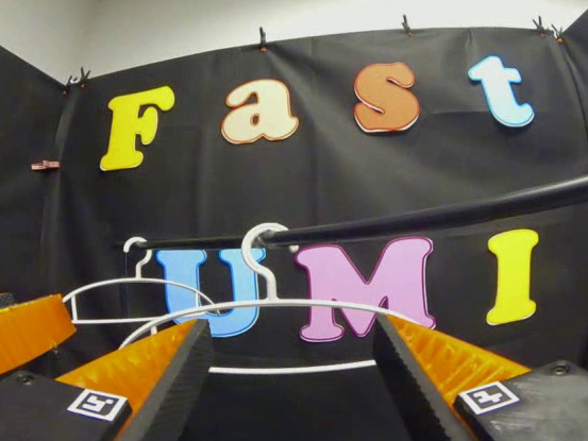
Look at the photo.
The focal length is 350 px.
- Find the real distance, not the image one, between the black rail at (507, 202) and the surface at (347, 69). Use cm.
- 95.1 cm
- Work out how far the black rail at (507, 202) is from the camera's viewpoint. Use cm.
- 19.1 cm
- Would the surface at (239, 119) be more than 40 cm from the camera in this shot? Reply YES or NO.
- YES
